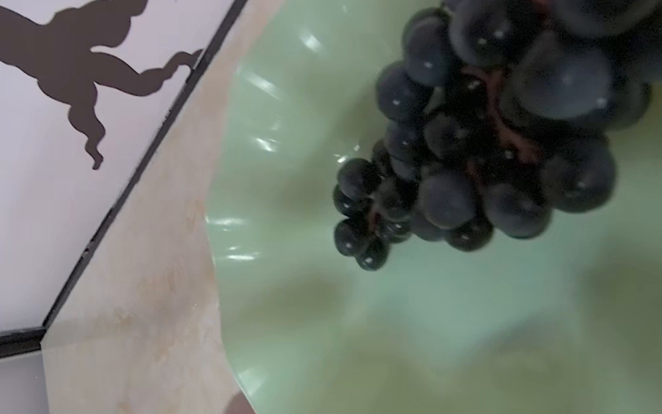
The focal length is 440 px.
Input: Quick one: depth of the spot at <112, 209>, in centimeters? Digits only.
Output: 55.5
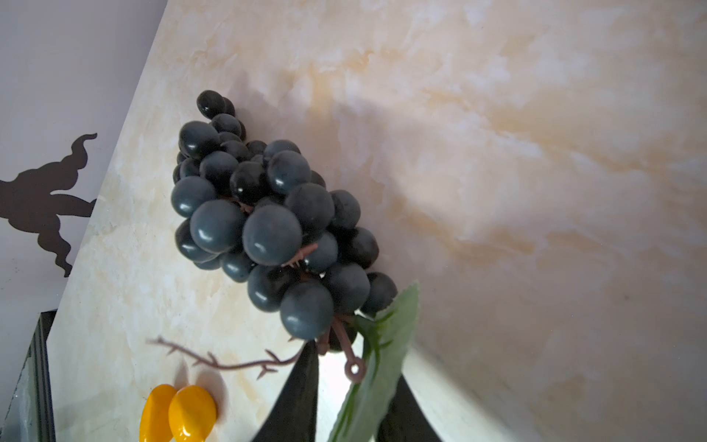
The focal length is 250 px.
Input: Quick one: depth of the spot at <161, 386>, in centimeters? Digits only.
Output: 18.4
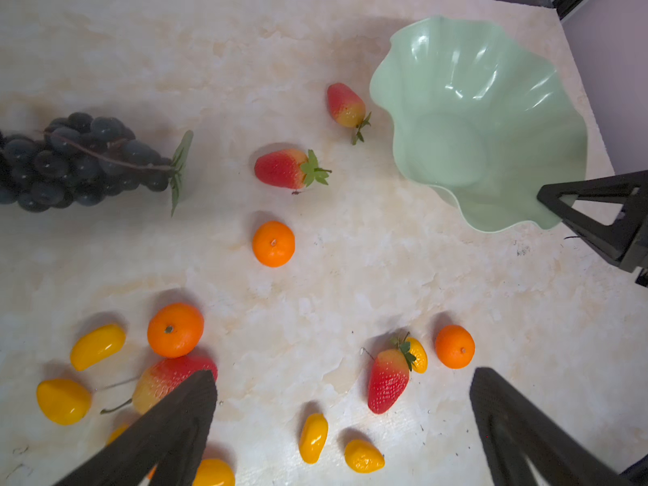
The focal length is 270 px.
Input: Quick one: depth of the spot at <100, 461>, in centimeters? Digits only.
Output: 6.5
